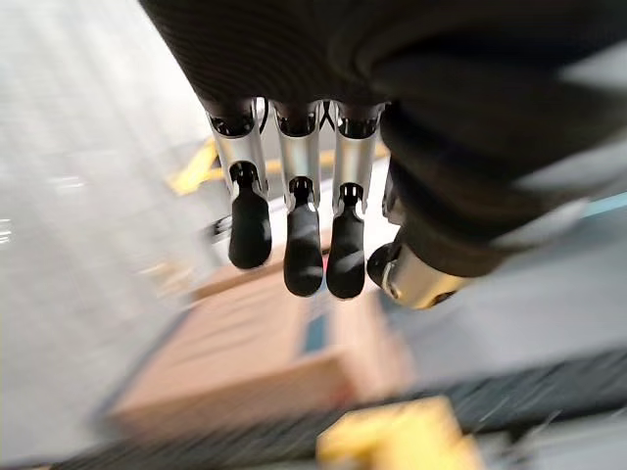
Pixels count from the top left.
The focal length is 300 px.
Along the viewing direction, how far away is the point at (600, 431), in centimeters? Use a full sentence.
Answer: Along the camera's viewing axis, the point at (600, 431) is 21.3 cm out.
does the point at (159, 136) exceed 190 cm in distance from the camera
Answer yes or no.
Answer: no
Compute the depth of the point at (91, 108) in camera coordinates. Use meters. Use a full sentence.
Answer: From where the picture was taken, the point at (91, 108) is about 0.860 m away.
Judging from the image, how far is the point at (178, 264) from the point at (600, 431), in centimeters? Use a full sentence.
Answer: The Euclidean distance from the point at (178, 264) to the point at (600, 431) measures 105.4 cm.
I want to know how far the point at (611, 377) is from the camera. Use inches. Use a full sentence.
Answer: The point at (611, 377) sits 8.6 in from the camera.
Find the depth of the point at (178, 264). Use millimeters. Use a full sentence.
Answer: Measured from the camera, the point at (178, 264) is 1002 mm away.
